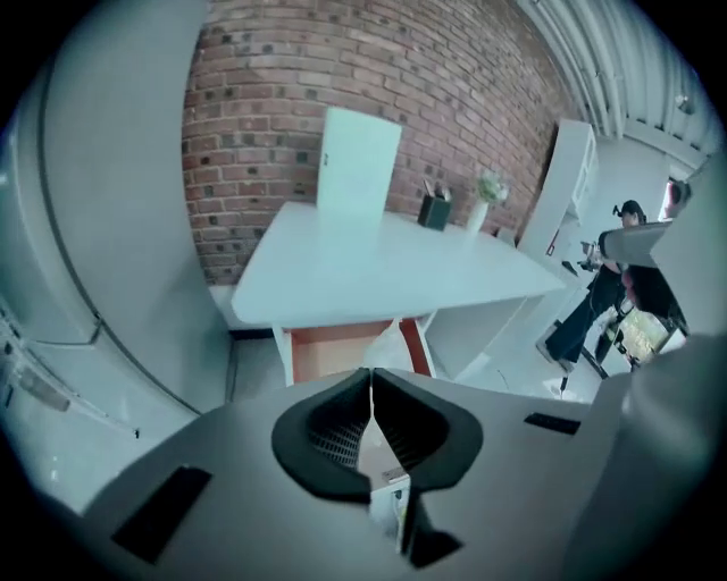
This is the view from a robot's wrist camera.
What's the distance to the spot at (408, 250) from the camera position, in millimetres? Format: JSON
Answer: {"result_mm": 382}
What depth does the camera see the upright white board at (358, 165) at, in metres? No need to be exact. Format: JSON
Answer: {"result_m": 0.49}
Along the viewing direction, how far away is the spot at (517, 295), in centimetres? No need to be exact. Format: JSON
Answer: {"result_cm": 33}
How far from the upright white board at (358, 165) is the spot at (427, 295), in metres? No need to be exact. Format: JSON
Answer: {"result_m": 0.49}
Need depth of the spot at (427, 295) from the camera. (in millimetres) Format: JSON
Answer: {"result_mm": 248}
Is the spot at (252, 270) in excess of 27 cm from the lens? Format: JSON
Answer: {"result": false}
